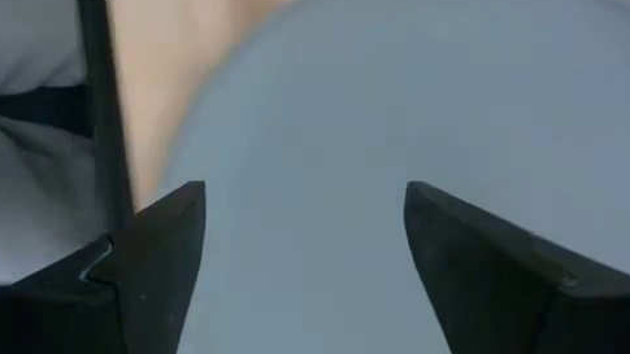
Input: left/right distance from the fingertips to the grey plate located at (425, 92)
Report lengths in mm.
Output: 56 millimeters to the right
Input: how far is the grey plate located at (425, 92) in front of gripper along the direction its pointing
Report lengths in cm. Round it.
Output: 9 centimeters
